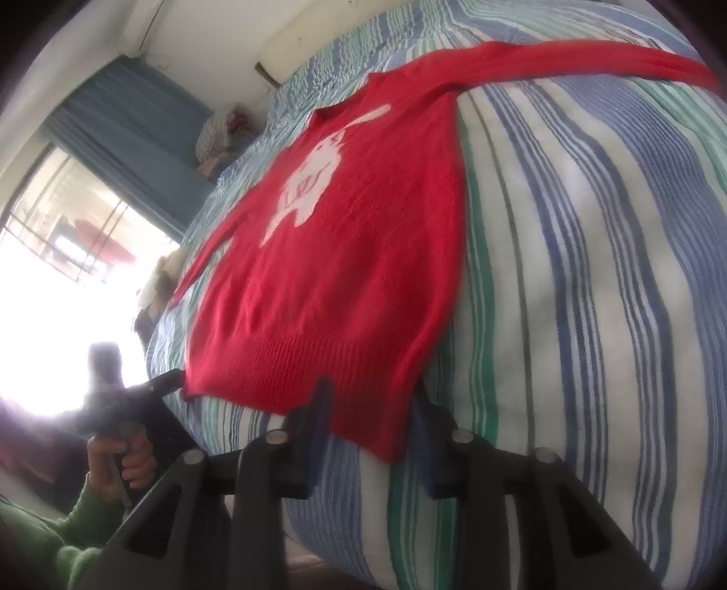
[request] how much further is the surface at [337, 251] than the surface at [318, 532] from the cam
[reply] Around 2.3 in
[request] Compute the depth of the surface at [428, 342] in camera coordinates.
[reply] Around 4.1 in
[request] Can you tell how far the surface at [502, 321] is from the camera?
[reply] Around 3.6 in
[request] Between the surface at [292, 446] and the surface at [479, 105], what's closest to the camera?
[reply] The surface at [292, 446]
[request] Tell me the distance from the viewpoint to the surface at [440, 366].
[reply] Around 4.1 in
[request] Estimate how far the surface at [318, 532] lies from the surface at [337, 251] in the physical scene.
[reply] Around 6.3 in
